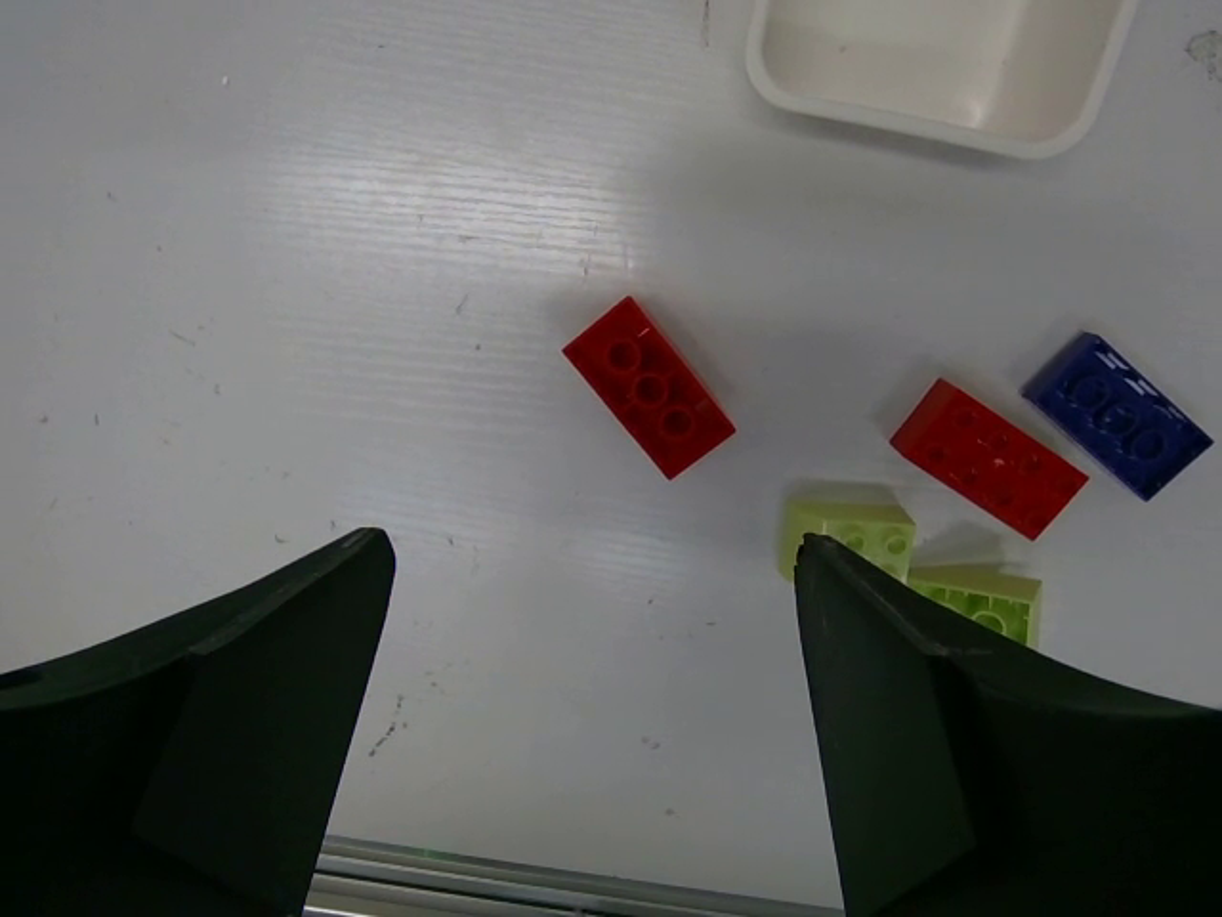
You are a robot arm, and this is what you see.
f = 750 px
The red lego at (621, 354) is approximately three centimetres in width.
The actual length of the red lego at (621, 354) is close to six centimetres.
The dark blue brick lies at roughly twenty-eight centimetres from the camera.
